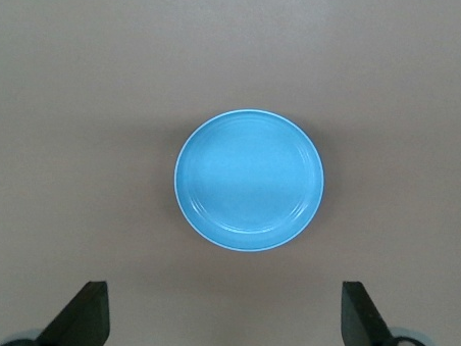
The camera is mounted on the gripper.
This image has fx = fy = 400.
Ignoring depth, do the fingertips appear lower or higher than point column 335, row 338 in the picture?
higher
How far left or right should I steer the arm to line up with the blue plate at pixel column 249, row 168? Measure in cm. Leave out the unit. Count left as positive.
-0.7
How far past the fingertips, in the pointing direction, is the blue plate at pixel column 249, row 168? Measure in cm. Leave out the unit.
37.8
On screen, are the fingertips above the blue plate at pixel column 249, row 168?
no
